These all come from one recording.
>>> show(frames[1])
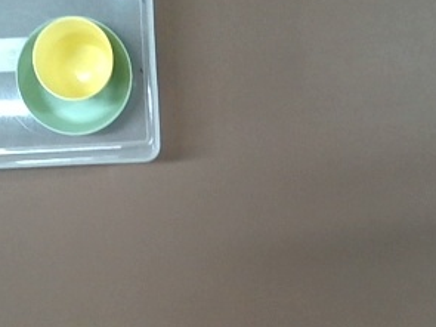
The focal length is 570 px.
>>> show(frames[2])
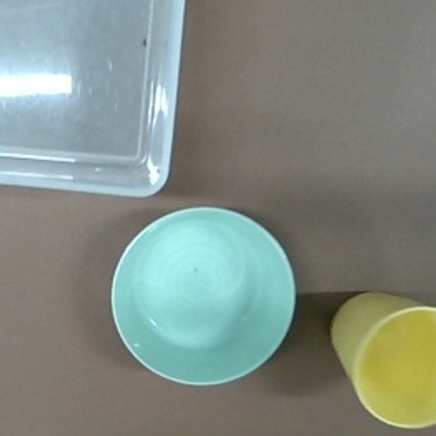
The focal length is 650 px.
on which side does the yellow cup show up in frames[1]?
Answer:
left
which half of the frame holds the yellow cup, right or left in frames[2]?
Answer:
right
